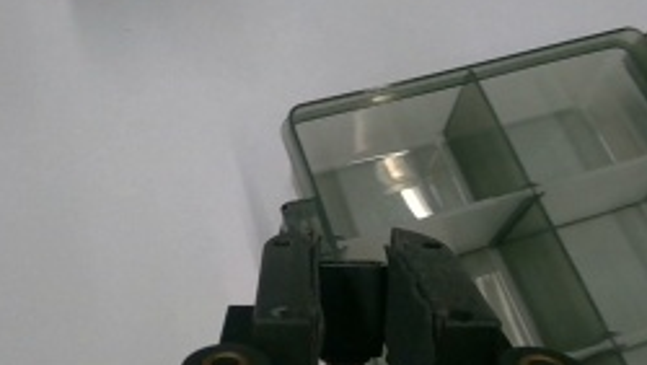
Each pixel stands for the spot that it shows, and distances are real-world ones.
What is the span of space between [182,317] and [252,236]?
0.038 metres

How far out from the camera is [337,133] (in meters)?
0.200

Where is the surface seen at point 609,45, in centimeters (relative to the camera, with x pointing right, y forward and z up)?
(10.1, 20.9, 4.8)

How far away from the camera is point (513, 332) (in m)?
0.192

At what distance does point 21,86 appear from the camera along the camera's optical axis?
235 millimetres

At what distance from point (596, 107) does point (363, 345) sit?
191mm

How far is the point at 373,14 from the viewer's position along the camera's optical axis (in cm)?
26.4

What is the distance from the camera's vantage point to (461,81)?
0.200 metres

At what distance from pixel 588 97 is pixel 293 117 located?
0.414 feet

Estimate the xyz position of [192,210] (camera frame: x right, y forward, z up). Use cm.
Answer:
(-5.0, 21.0, -1.1)

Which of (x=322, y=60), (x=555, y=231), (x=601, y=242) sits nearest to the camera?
(x=555, y=231)

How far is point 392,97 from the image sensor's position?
19.3cm

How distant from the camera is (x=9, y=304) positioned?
0.189 meters

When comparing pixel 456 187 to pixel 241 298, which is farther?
pixel 456 187

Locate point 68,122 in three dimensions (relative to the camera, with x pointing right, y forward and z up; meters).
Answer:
(-0.104, 0.227, 0.024)

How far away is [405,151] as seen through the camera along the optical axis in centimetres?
22.5

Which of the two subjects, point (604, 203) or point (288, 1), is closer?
point (604, 203)

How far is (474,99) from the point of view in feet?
0.640

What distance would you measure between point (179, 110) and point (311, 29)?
70 mm

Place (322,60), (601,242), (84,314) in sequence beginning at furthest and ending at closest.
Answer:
(322,60), (601,242), (84,314)

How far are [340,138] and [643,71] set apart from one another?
0.359 feet

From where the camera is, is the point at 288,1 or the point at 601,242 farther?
the point at 288,1

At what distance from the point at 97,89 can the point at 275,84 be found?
7.5 centimetres
